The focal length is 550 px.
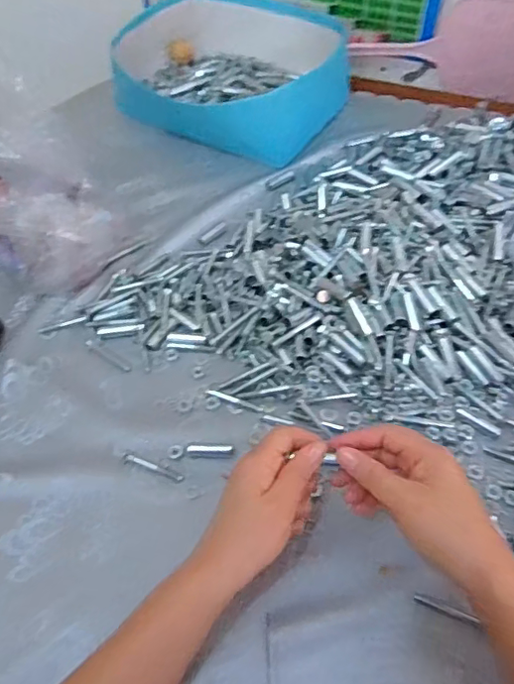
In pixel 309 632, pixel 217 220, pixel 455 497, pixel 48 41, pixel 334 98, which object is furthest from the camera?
pixel 48 41

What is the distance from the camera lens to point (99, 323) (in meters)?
0.572

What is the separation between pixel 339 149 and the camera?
74.2 cm

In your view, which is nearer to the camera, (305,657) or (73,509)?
(305,657)

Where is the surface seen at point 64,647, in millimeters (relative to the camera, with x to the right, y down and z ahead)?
(-142, 225, 391)

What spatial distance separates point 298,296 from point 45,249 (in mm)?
264

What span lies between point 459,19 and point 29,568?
83.2 cm

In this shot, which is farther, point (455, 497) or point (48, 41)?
point (48, 41)

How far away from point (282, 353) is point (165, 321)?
124 mm

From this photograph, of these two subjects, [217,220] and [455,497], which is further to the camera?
[217,220]

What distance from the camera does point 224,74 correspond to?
2.630 ft

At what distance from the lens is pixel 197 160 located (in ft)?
2.534

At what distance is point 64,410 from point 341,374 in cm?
26.5

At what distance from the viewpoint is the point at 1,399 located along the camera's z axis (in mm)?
524

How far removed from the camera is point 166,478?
46.7 centimetres

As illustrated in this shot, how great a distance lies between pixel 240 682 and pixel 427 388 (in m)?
0.291

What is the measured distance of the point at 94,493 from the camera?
46.0 centimetres

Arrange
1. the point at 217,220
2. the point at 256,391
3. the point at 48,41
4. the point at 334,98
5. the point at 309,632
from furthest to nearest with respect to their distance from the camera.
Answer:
the point at 48,41
the point at 334,98
the point at 217,220
the point at 256,391
the point at 309,632

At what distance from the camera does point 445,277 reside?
0.550 m

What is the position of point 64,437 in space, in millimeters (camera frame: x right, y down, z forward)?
(-176, 88, 497)

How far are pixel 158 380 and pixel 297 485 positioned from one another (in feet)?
0.676

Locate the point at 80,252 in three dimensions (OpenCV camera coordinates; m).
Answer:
(-0.182, -0.092, 0.573)

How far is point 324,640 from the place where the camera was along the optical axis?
39.2 centimetres
